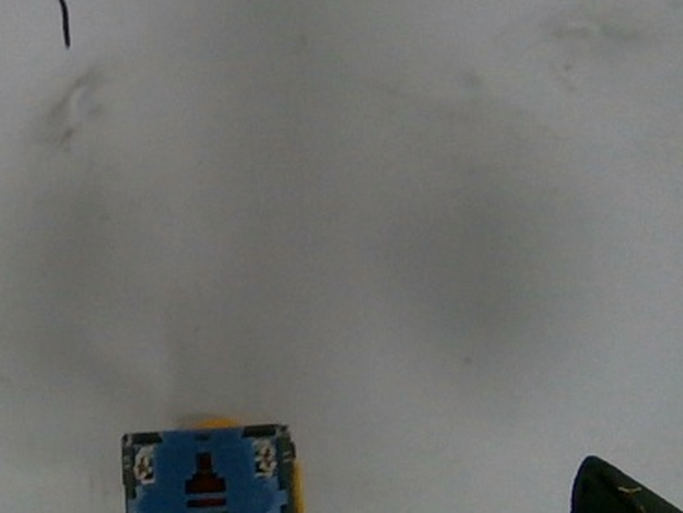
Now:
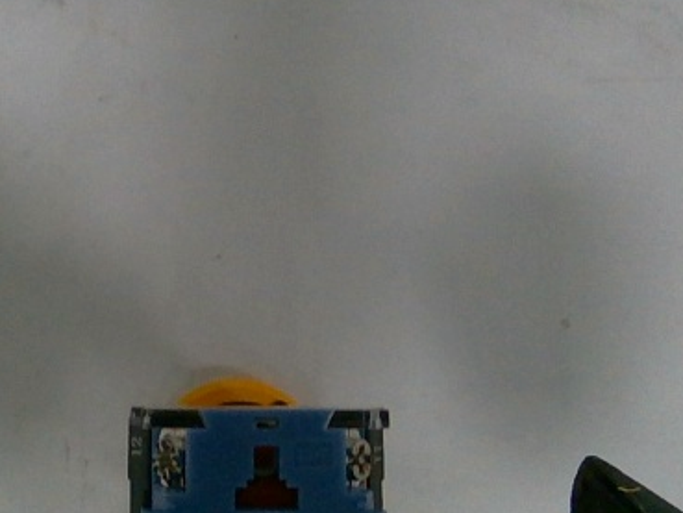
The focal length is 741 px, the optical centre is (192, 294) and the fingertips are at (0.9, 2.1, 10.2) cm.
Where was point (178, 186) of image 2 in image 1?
[163, 278]
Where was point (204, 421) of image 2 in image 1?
[162, 438]
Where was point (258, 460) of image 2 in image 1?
[199, 461]
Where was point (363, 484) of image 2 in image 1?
[270, 473]
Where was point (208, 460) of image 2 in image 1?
[167, 463]
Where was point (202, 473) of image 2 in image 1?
[164, 472]
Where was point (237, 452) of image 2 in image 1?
[185, 457]
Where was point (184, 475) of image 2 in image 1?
[153, 474]
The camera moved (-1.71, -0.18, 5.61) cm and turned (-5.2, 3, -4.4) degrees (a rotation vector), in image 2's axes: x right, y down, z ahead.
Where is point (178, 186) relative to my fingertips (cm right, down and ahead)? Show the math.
In image 1: (163, 278)
Lens distortion: small
With the camera's turn undone = (163, 278) rotated by (5.2, -3, 4.4) degrees = (128, 207)
Shift in x = 128 - 178 = -50 px
Pixels from centre = 128 - 192 = -64 px
Depth = (focal length * move right - pixels from centre * move ahead) / shift = (741 * (-1.71) - (-64) * 5.61) / (-50) = (-1267.11 - (-359.04)) / (-50) = -908.07 / (-50) = 18.2 cm
Right of the camera = (x - centre x) * depth / focal length = (178 - 192) * 18.2 / 741 = -0.3 cm
Down from the camera = (y - centre y) * depth / focal length = (186 - 294) * 18.2 / 741 = -2.7 cm
Offset = (right, down, depth) - fingertips = (-0.3, -2.7, 18.2) - (0.9, 2.1, 10.2) = (-1.2, -4.8, 8.0) cm
Is that point where the fingertips would close? no
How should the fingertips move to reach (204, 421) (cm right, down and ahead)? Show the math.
In image 1: (162, 438)
Lens distortion: small
With the camera's turn undone = (162, 438) rotated by (5.2, -3, 4.4) degrees = (115, 366)
Shift in x = 115 - 204 = -89 px
Pixels from centre = 115 - 192 = -77 px
Depth = (focal length * move right - pixels from centre * move ahead) / shift = (741 * (-1.71) - (-77) * 5.61) / (-89) = (-1267.11 - (-431.97)) / (-89) = -835.14 / (-89) = 9.4 cm
Right of the camera = (x - centre x) * depth / focal length = (204 - 192) * 9.4 / 741 = 0.2 cm
Down from the camera = (y - centre y) * depth / focal length = (421 - 294) * 9.4 / 741 = 1.6 cm
Offset = (right, down, depth) - fingertips = (0.2, 1.6, 9.4) - (0.9, 2.1, 10.2) = (-0.7, -0.5, -0.8) cm
Is that point where the fingertips would close? yes
